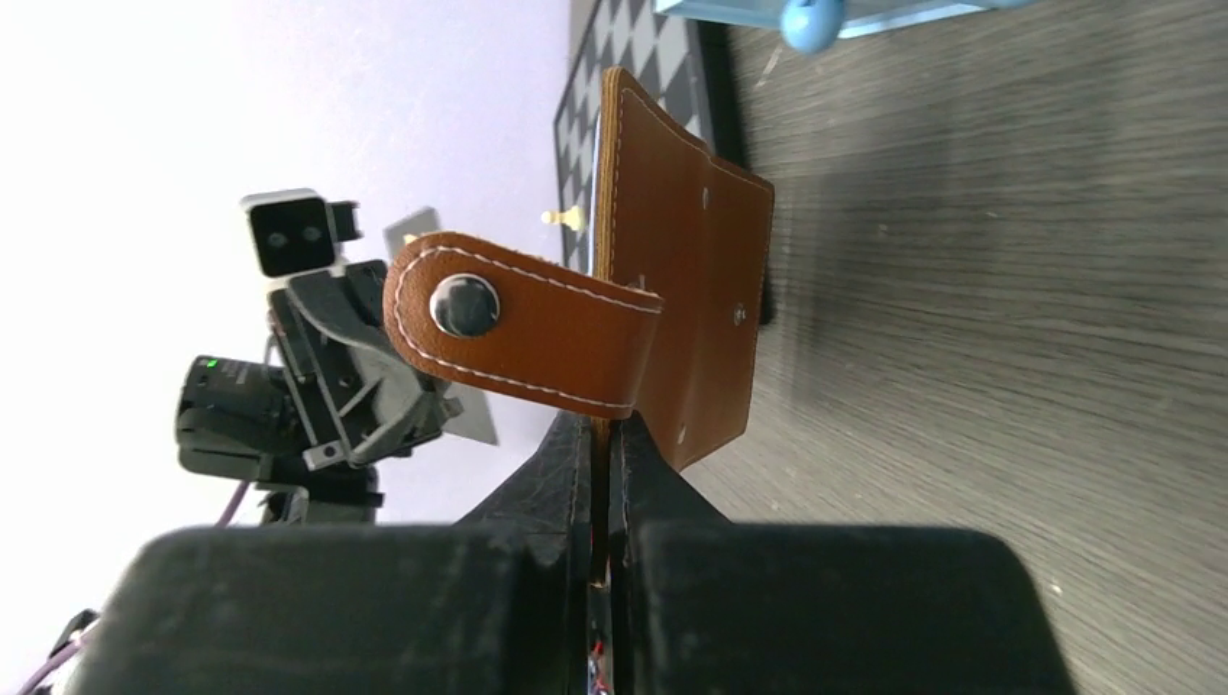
Query: Quick check: width of the strap at (556, 361)? (Unit: inches)
Result: I'd say 0.9 inches.
Query: Give me a length estimate for the strap at (556, 361). (Unit: inches)
Result: I'd put the strap at (556, 361) at 1.7 inches.
